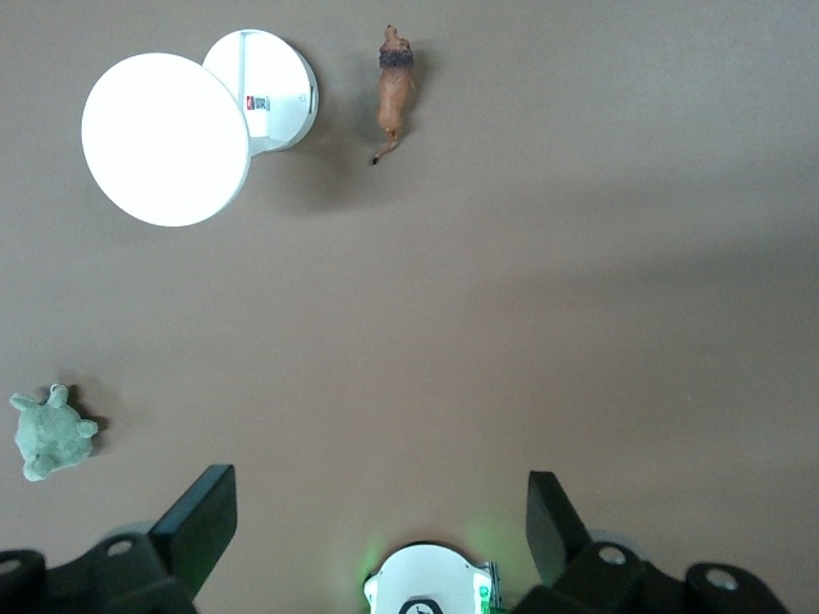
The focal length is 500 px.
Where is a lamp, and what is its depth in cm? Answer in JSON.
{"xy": [174, 128], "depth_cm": 34.7}
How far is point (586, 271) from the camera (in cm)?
58.6
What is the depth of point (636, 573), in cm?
9.9
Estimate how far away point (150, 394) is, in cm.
66.5
